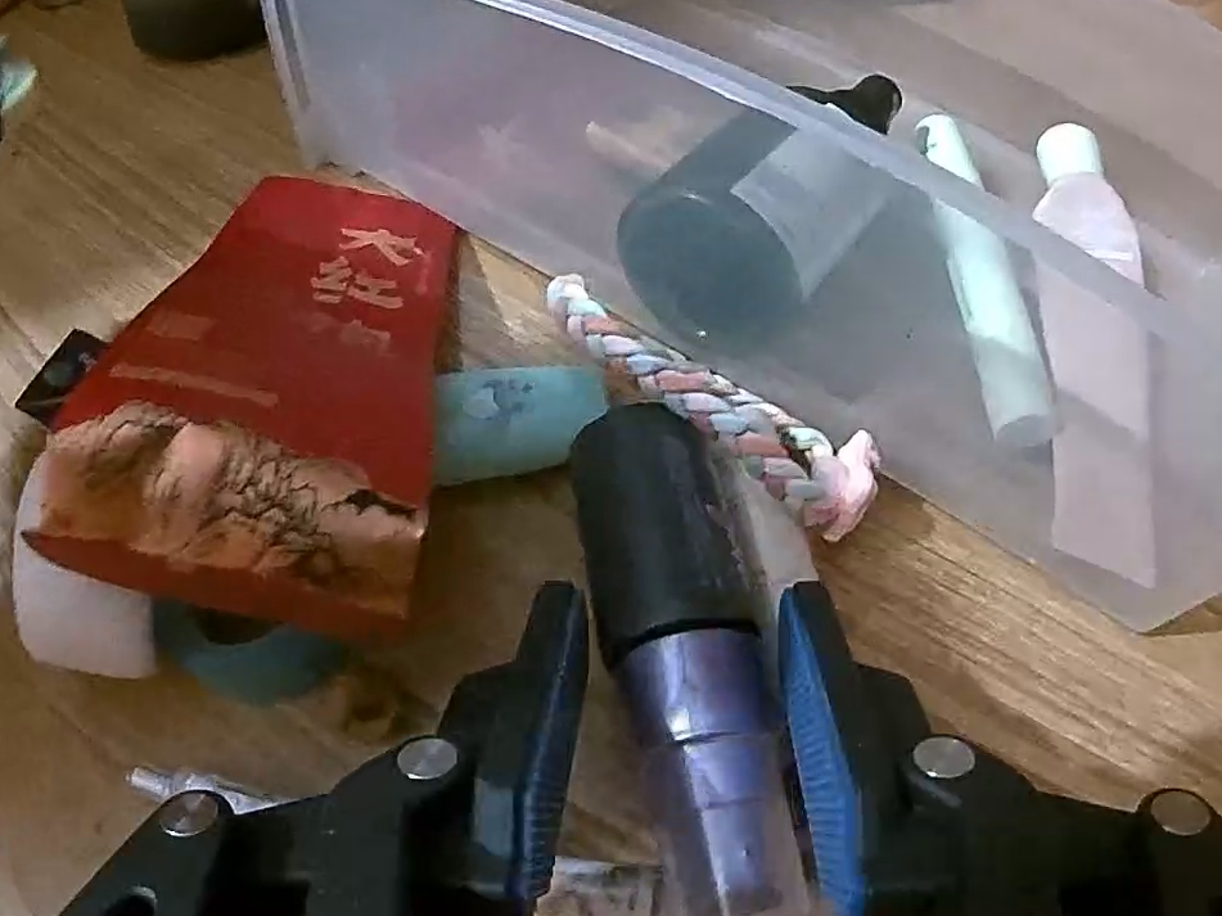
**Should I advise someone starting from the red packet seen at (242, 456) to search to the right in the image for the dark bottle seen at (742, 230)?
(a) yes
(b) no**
a

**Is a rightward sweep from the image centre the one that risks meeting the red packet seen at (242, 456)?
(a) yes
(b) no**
b

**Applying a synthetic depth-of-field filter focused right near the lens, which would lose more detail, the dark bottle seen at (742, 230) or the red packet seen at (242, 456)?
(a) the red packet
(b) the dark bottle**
b

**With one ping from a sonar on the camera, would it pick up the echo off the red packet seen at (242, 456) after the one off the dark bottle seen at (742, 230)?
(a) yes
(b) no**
b

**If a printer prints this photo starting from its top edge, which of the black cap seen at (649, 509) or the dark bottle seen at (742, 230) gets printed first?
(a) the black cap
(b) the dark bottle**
b

